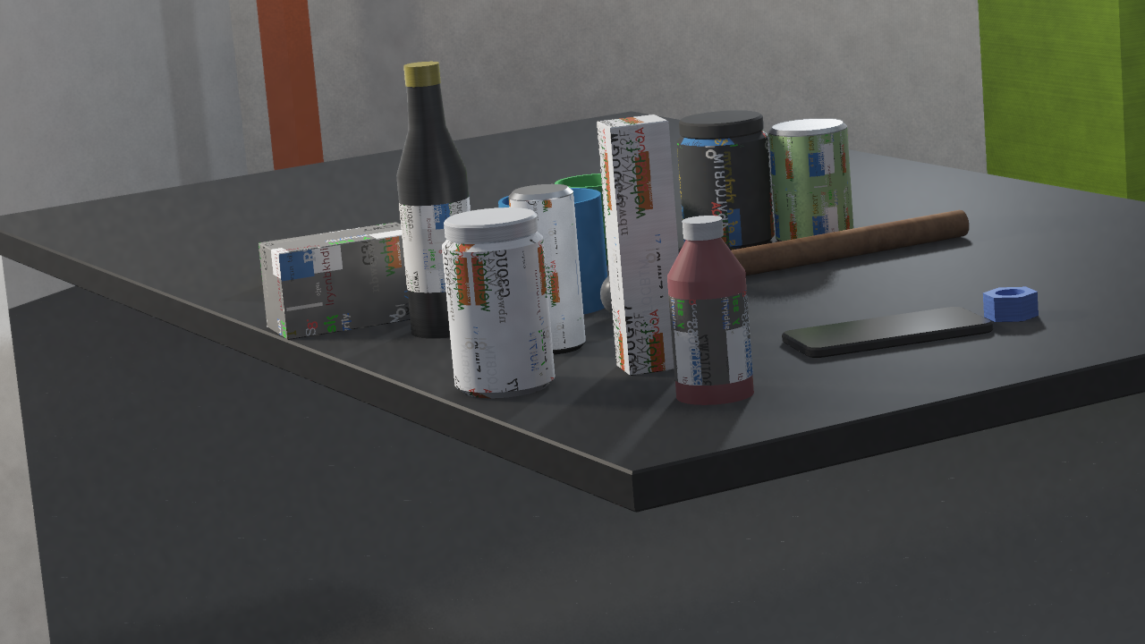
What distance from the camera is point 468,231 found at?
230.6 cm

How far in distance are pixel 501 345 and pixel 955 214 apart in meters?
0.633

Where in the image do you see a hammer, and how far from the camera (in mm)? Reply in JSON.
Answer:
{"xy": [852, 242], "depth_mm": 2735}

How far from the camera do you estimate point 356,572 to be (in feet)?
14.027

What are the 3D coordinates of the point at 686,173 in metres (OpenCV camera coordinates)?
(0.107, -0.139, 2.823)

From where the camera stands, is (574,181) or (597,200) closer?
(597,200)

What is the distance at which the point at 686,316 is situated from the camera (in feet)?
7.377

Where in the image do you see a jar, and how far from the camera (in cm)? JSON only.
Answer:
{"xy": [497, 302], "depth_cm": 231.1}

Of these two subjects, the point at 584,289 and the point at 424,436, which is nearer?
the point at 584,289

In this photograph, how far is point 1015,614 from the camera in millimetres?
3855

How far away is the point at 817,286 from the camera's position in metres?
2.638

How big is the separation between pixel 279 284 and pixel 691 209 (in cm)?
43.6

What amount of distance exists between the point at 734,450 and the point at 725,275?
16.7 centimetres

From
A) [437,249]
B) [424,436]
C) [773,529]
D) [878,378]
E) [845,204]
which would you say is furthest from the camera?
[424,436]

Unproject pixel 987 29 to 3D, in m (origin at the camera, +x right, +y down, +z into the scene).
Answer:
(0.699, -0.494, 5.071)

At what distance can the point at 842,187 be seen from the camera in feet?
9.218

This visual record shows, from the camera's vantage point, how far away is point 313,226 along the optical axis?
10.283 feet

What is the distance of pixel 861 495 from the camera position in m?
4.450

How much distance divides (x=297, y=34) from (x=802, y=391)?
12.449 ft
